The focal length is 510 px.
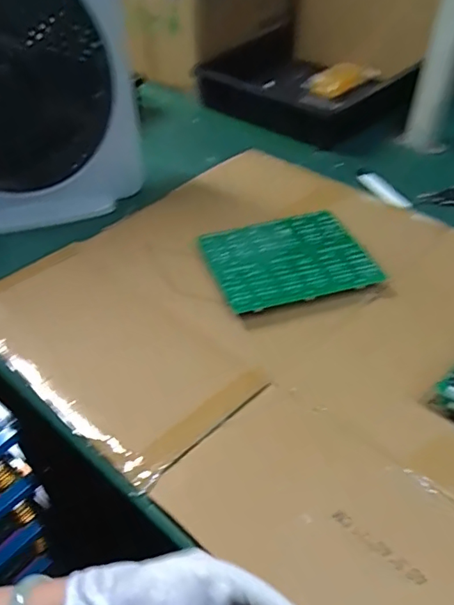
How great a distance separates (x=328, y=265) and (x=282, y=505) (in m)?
0.35

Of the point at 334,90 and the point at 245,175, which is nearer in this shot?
the point at 245,175

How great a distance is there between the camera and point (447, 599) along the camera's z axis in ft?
1.33

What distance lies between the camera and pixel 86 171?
849 millimetres

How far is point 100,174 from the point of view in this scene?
858 mm

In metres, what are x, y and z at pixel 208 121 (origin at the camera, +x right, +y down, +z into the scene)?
(-0.044, -0.359, 1.135)

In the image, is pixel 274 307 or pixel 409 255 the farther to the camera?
pixel 409 255

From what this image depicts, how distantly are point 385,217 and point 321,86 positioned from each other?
475mm

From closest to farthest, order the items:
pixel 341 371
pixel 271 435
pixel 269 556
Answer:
pixel 269 556
pixel 271 435
pixel 341 371

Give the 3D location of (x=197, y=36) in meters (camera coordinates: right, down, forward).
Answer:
(-0.071, -0.557, 1.218)

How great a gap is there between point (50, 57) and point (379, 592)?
0.78 m

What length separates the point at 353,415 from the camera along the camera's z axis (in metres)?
0.56

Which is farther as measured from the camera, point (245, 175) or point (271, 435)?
point (245, 175)

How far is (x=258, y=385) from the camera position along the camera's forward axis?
0.58m

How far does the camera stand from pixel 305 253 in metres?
0.74

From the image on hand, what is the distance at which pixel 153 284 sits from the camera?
714 mm

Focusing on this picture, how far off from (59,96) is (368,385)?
601 mm

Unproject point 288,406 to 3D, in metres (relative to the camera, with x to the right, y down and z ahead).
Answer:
(0.067, 0.118, 0.564)

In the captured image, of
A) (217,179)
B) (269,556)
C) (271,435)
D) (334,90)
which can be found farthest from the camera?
(334,90)

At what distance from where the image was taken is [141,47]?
3.913ft

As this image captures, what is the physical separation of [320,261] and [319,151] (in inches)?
15.16

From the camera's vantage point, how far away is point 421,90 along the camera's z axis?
973 mm

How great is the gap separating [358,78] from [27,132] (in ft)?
2.39
